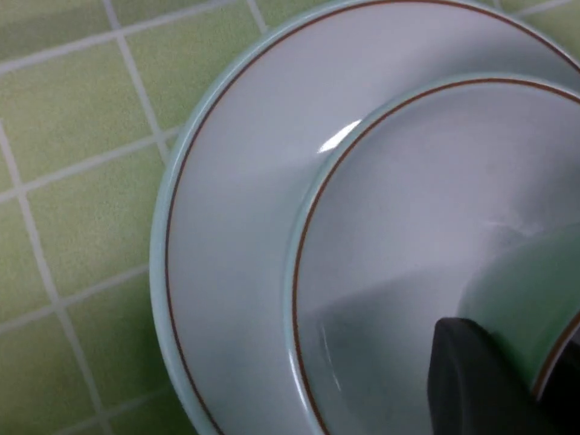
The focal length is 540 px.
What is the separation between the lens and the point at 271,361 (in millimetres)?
171

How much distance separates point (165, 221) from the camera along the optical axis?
0.17m

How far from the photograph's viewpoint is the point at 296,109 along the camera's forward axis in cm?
18.1

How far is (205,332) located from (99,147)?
7.2 cm

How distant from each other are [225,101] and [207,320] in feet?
0.23

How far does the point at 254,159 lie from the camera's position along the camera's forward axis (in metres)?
0.18

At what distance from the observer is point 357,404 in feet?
0.58

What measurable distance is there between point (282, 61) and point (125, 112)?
5.6 centimetres

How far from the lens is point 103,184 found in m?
0.18

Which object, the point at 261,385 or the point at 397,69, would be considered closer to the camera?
the point at 261,385

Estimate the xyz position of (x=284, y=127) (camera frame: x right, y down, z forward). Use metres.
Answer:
(-0.002, -0.030, 0.180)

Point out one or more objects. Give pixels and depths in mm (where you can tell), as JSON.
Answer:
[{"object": "bowl", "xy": [432, 200], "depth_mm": 189}, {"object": "cup", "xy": [540, 284]}]

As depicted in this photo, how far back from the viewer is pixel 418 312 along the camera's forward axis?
0.19 meters

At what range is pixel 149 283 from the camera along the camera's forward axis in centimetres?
18.0

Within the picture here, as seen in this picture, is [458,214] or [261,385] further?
[458,214]

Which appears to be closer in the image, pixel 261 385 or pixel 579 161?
pixel 261 385

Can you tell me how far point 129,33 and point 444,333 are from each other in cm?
14.5

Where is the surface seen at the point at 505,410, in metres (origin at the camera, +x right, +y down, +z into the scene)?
(0.034, 0.030, 0.086)
